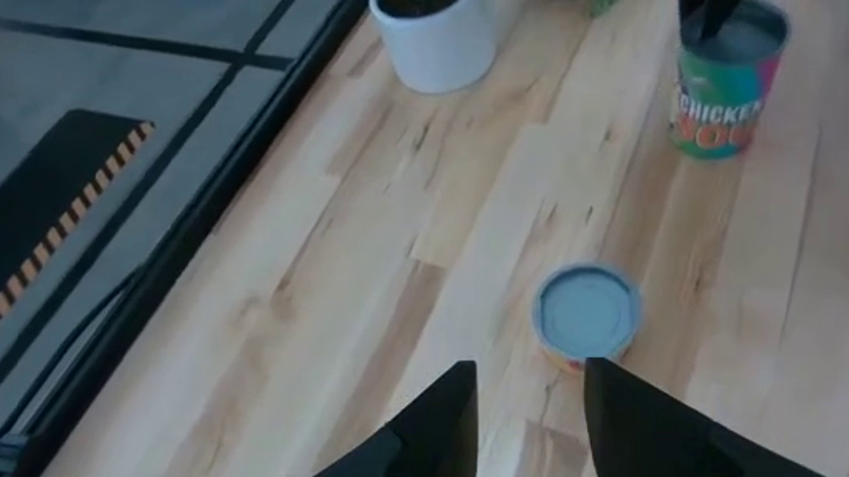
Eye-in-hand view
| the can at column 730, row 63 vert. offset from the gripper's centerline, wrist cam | 81 millimeters up |
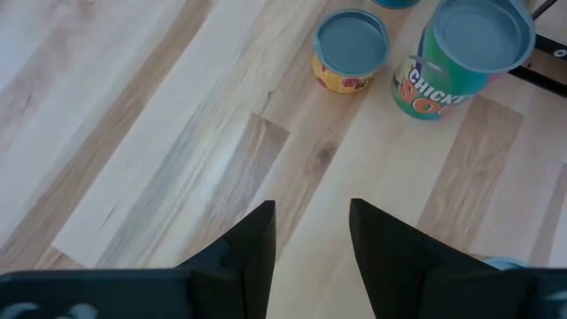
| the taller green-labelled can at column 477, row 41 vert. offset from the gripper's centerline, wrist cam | 67 millimeters up |
